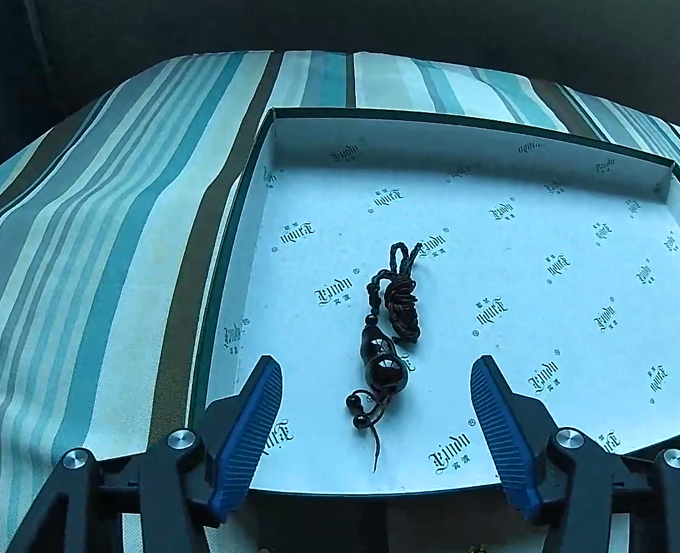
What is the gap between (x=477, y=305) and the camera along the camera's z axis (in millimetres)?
180

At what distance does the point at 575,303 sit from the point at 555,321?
2.0 centimetres

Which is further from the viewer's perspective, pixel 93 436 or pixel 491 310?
pixel 491 310

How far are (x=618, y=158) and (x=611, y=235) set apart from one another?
0.242 ft

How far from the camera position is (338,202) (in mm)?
220

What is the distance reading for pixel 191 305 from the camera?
0.591ft

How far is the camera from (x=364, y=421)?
0.473 feet

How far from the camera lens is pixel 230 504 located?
7.1cm

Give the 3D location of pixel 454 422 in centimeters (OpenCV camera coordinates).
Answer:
(4.6, 6.1, 14.6)

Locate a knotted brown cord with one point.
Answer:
(385, 359)

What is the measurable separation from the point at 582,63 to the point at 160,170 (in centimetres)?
74.9

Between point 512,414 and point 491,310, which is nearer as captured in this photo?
point 512,414

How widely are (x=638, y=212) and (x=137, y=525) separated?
1.206 feet

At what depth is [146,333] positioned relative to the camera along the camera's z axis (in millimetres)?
169

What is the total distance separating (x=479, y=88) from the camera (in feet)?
1.085

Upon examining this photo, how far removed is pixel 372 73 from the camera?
35.1 centimetres

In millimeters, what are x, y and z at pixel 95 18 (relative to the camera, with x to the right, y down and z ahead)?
(-483, -480, 492)
